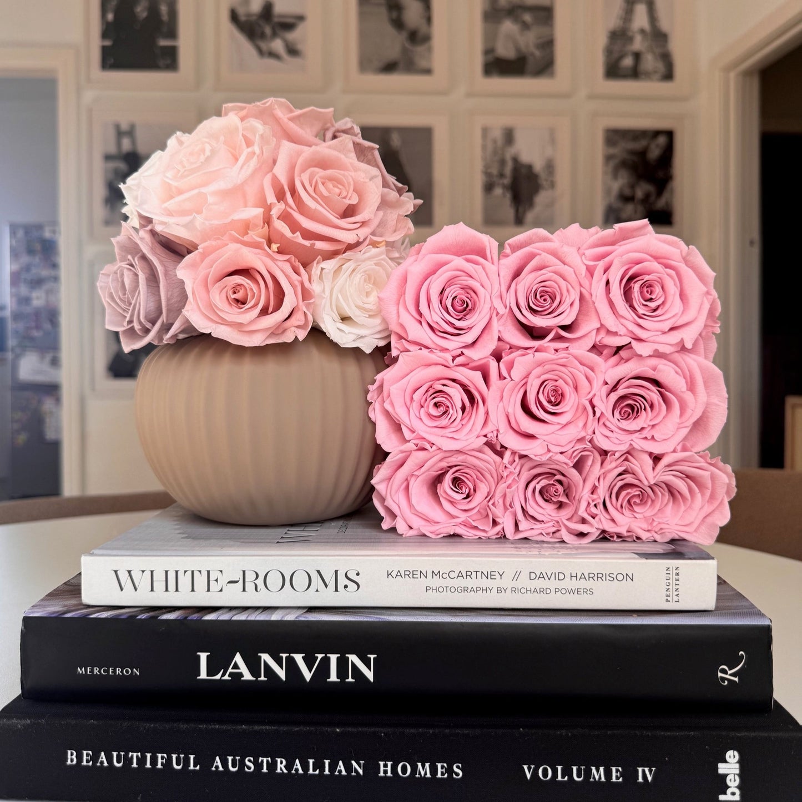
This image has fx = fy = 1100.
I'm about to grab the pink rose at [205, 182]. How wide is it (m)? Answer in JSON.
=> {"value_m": 0.075}
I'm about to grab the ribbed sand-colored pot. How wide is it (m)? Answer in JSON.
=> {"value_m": 0.113}
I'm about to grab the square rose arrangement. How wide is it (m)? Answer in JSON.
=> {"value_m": 0.160}
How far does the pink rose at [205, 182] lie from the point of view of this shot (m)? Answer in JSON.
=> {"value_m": 0.508}
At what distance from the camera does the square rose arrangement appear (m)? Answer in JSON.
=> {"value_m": 0.501}
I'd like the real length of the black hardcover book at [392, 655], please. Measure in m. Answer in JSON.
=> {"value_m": 0.314}
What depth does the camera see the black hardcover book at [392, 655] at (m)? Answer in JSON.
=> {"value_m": 0.463}
